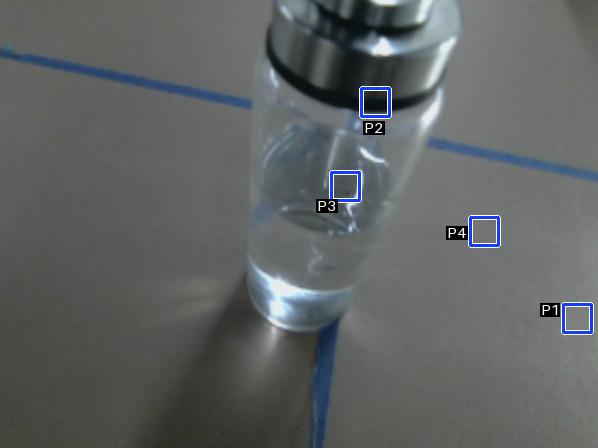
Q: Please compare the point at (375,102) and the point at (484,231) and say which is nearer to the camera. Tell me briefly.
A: The point at (375,102) is nearer the lens.
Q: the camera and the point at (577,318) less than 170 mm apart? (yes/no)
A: no
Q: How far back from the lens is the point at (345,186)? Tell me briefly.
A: It's 152 mm away.
